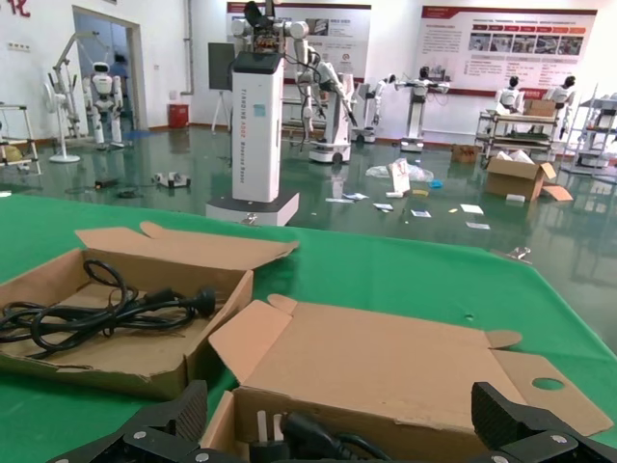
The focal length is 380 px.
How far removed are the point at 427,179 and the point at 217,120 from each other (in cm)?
452.2

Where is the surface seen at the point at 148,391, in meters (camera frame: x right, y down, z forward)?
(-0.141, 0.137, 0.326)

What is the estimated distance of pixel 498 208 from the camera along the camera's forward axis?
3765mm

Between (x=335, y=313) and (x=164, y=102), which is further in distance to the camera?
(x=164, y=102)

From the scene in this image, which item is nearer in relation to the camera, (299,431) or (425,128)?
(299,431)

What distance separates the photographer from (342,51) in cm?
628.3

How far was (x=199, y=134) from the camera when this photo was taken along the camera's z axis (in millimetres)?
7389

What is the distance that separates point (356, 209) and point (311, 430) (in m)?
3.25

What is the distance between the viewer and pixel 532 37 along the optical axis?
5757 mm

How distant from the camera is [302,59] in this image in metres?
2.63

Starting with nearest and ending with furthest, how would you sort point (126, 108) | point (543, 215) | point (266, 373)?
point (266, 373), point (543, 215), point (126, 108)

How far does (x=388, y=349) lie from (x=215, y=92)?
7596mm

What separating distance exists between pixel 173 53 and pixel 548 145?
21.035 ft

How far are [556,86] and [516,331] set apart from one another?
6.93 m

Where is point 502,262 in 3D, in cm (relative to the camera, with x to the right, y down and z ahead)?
(35.0, 5.3, 68.4)

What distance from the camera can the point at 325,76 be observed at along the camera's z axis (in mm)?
4581

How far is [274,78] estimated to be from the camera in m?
2.36

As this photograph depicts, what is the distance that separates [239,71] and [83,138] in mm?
4392

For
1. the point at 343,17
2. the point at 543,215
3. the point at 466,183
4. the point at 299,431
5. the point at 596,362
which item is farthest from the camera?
the point at 343,17

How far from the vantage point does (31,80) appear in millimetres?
4904

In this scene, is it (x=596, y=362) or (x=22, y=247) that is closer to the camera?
(x=596, y=362)

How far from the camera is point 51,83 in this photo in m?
5.11

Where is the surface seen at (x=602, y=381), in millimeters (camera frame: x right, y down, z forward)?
(313, 159, 402)
